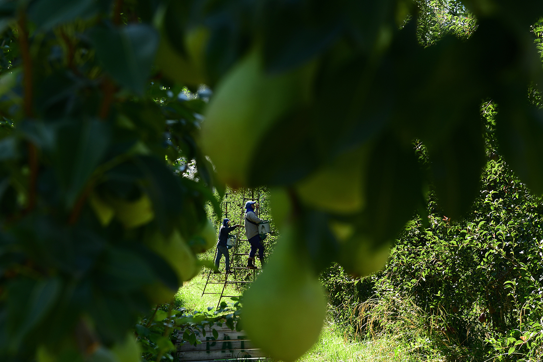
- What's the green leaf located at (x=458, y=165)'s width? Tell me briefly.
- Around 3.3 centimetres, I'd say.
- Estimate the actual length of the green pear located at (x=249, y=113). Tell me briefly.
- around 8.6 centimetres
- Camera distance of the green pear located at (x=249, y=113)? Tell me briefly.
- Approximately 42.2 centimetres.
